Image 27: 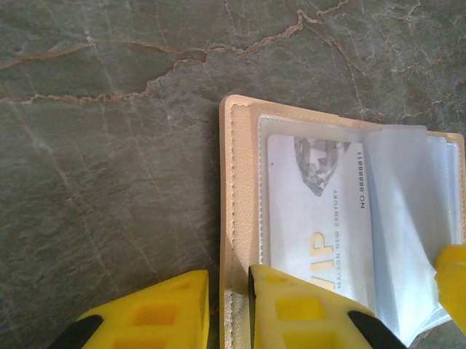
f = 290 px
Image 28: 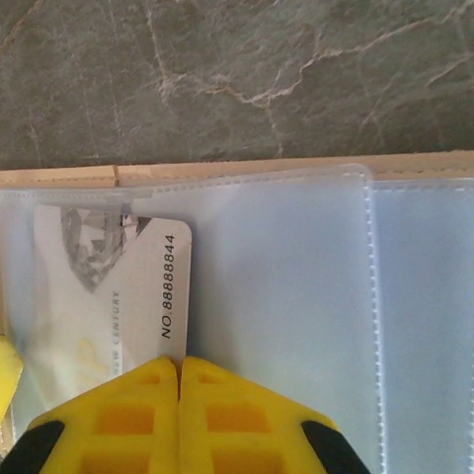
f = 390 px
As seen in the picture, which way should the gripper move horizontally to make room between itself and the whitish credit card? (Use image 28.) right
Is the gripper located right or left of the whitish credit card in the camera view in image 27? left
